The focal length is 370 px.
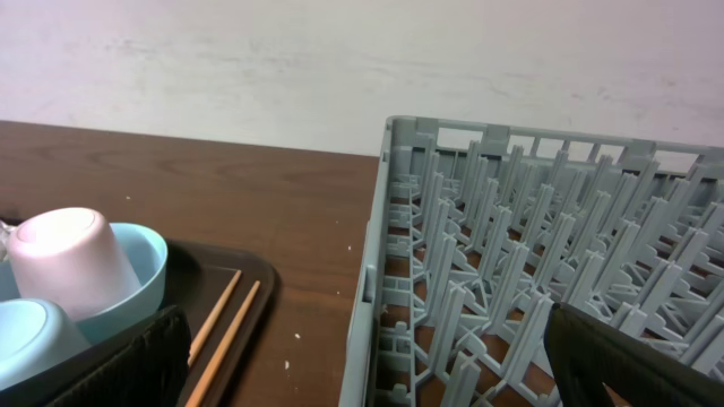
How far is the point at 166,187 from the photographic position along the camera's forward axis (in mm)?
485

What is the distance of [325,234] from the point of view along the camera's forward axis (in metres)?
0.416

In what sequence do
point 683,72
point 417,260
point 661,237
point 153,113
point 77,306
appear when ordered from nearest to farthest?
point 77,306, point 417,260, point 661,237, point 683,72, point 153,113

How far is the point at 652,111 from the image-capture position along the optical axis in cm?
54.2

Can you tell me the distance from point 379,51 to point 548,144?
274mm

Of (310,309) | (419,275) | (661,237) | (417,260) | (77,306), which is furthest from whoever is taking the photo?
(661,237)

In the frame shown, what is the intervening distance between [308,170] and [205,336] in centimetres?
31.7

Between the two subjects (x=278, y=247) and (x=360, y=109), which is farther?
(x=360, y=109)

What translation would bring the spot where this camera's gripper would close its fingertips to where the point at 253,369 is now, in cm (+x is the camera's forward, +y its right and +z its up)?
(17.1, -7.6, -8.7)

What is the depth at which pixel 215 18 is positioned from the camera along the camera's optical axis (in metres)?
0.539

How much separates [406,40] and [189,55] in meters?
0.335

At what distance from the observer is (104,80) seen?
0.599 metres

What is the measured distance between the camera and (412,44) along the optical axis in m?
0.530

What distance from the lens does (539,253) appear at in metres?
0.404

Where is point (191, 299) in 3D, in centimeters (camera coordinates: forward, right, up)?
(31.6, -14.4, -8.4)

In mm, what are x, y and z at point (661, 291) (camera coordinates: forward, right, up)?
(287, 239, -71)

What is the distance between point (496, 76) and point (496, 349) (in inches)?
15.92

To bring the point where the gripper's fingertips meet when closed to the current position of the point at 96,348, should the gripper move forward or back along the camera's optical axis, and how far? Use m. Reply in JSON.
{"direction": "back", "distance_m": 0.026}

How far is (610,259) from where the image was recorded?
322mm

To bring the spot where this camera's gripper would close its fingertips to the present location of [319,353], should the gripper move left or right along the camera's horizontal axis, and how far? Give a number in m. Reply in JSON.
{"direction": "left", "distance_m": 0.030}

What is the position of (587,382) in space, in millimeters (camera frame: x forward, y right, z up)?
(82, 52, -41)

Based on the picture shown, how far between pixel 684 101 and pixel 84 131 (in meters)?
0.956

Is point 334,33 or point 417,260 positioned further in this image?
point 334,33

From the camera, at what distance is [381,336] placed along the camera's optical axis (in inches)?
11.00

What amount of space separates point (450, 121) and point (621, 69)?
268mm

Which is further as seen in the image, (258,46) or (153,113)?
(153,113)

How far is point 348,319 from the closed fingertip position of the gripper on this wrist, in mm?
226
